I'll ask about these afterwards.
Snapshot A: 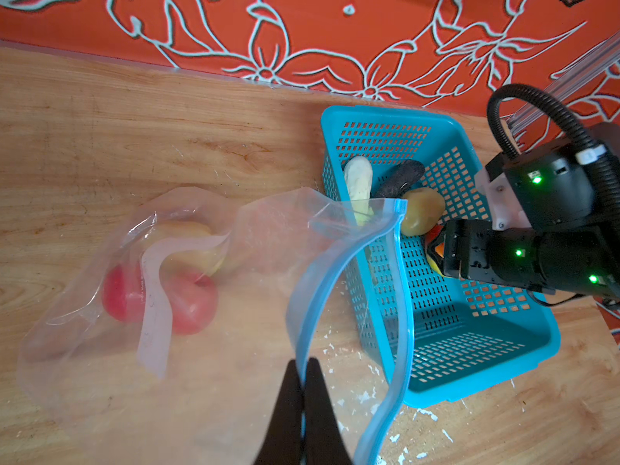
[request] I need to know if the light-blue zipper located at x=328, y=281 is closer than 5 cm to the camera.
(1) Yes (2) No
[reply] 2
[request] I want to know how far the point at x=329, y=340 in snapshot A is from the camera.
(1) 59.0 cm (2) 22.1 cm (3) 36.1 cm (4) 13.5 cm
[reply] 3
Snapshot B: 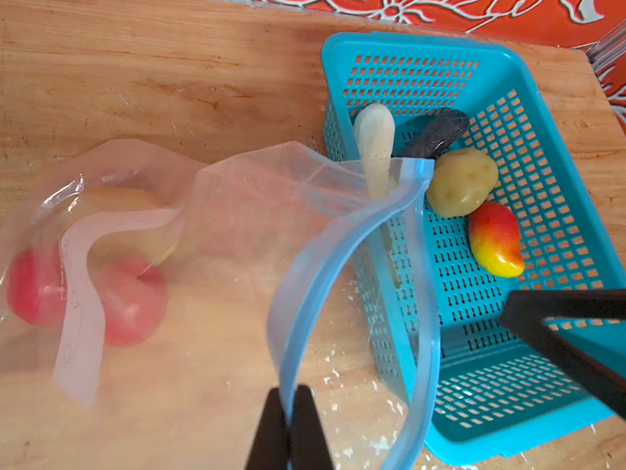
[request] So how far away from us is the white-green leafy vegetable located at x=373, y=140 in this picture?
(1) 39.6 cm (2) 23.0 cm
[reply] 1
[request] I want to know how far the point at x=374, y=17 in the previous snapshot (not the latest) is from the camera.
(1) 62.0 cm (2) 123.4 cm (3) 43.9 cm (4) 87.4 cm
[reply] 3
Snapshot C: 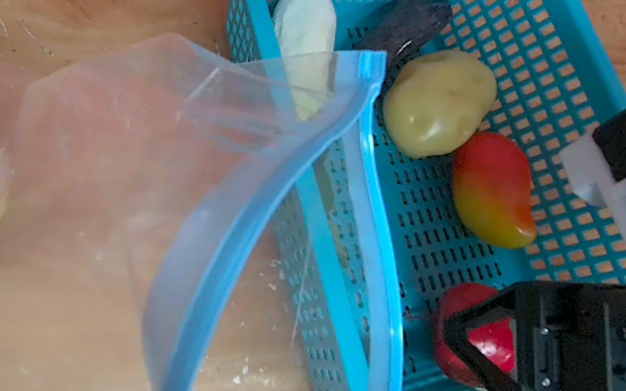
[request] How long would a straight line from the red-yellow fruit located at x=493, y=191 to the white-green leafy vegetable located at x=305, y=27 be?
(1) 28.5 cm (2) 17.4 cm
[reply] 2
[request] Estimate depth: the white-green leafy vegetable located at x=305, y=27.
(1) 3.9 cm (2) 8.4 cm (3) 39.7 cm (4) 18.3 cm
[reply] 3
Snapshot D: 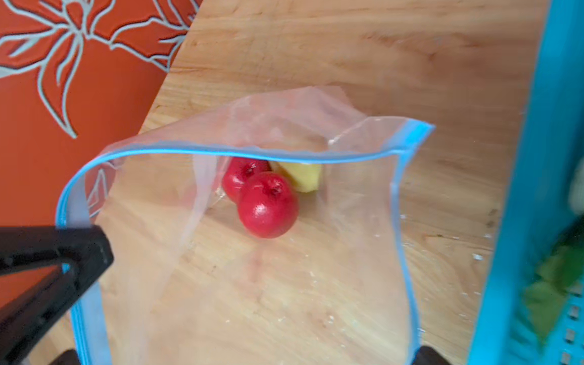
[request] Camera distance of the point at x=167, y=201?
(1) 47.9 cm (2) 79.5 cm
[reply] 1
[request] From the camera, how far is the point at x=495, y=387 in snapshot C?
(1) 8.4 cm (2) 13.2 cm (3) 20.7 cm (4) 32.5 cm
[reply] 4
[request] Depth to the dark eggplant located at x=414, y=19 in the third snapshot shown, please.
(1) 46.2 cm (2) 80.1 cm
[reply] 1
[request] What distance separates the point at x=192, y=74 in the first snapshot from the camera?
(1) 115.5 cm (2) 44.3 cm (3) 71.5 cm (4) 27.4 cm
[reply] 2
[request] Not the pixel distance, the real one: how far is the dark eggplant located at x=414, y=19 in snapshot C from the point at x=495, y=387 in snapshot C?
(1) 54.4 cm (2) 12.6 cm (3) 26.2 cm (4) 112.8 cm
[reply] 3
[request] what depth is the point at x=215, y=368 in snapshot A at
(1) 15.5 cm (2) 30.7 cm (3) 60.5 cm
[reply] 2
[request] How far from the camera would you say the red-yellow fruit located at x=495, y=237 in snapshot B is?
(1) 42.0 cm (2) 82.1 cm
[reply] 1
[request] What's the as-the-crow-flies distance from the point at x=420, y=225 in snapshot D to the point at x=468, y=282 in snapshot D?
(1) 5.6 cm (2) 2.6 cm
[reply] 1
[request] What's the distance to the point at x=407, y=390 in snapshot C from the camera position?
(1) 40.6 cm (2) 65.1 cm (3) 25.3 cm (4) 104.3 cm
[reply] 1
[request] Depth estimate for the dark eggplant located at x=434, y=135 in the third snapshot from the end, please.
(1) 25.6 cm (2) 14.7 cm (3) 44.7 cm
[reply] 3
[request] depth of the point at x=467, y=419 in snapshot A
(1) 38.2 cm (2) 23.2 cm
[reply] 1
